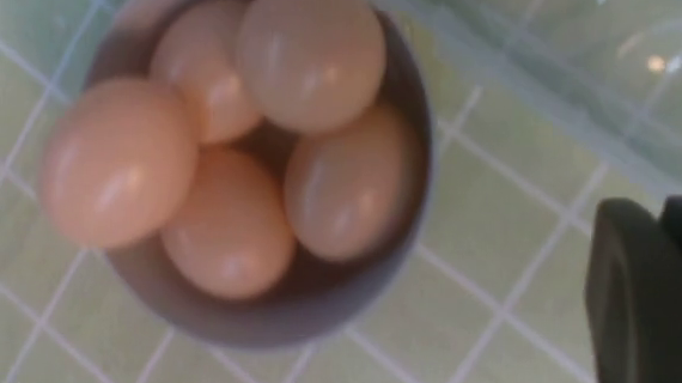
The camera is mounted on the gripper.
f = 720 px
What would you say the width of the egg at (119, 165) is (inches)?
2
